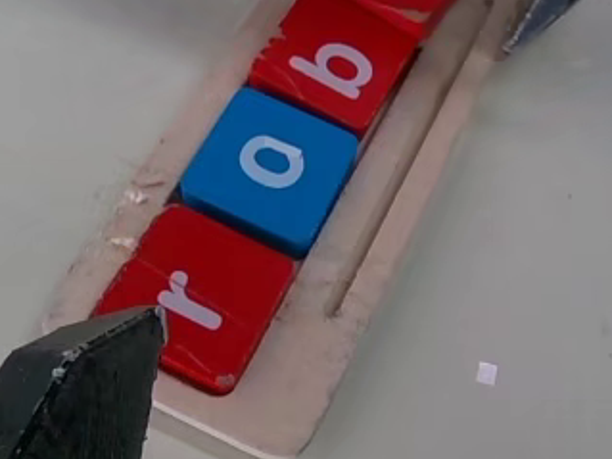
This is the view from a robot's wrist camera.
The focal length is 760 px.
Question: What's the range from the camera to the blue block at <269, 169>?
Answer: 168 mm

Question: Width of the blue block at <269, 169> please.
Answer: 32 mm

